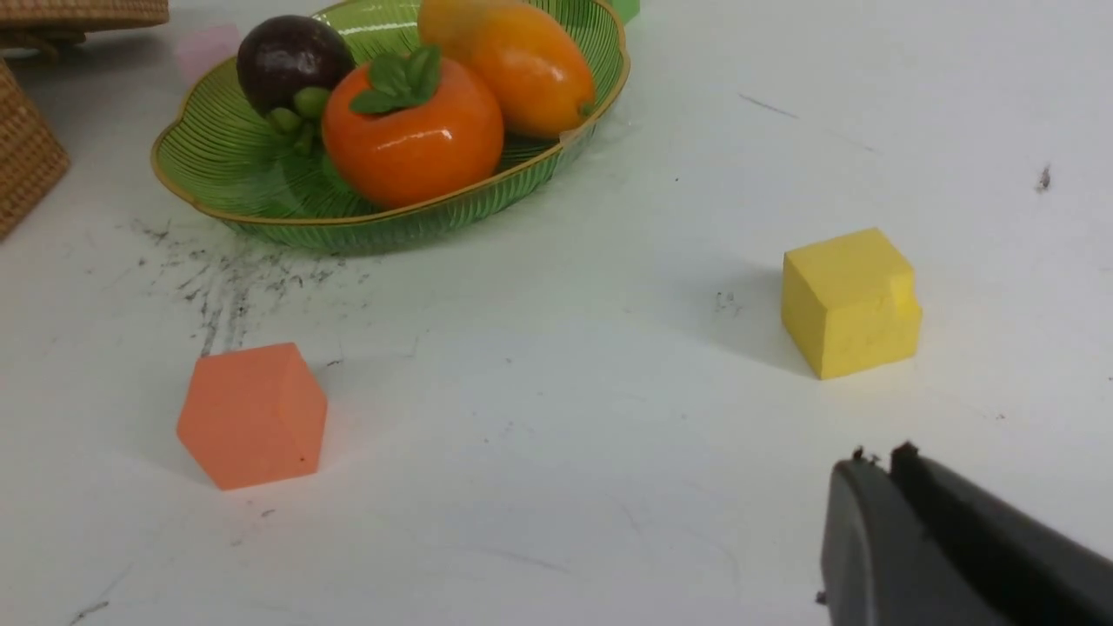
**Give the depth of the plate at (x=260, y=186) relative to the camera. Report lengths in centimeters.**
41.4 centimeters

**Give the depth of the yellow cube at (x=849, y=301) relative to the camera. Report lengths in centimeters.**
25.6 centimeters

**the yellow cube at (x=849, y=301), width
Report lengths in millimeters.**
49 millimeters

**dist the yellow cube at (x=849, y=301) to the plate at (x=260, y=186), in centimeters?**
30.5 centimeters

